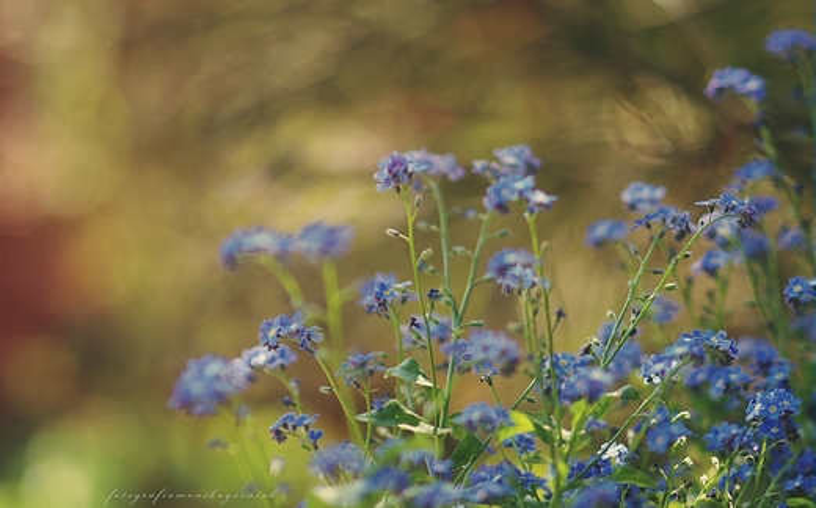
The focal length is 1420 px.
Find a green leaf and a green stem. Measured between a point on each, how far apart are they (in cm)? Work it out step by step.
Green leaf: at (391, 416), depth ≈ 48.7 cm
Green stem: at (424, 314), depth ≈ 48.6 cm
Gap in the image plane ≈ 3.7 cm
Depth gap = 48.7 - 48.6 = 0.1 cm
Total distance = sqrt(gap in the image plane^2 + depth gap^2) = sqrt(3.7^2 + 0.1^2) = 3.7 cm
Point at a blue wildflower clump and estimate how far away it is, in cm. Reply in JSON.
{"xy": [485, 355], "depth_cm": 46.8}
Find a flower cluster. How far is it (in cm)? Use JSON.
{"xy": [286, 243], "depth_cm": 49.7}
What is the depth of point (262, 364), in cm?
47.8
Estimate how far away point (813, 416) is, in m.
0.602
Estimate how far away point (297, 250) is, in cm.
49.3
